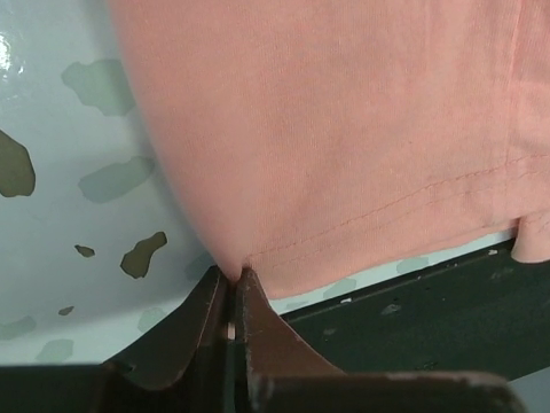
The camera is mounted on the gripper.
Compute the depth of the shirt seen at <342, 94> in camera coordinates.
0.125m
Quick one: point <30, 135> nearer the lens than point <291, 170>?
Yes
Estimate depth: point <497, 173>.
0.159m
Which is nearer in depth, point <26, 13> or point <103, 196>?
Point <26, 13>
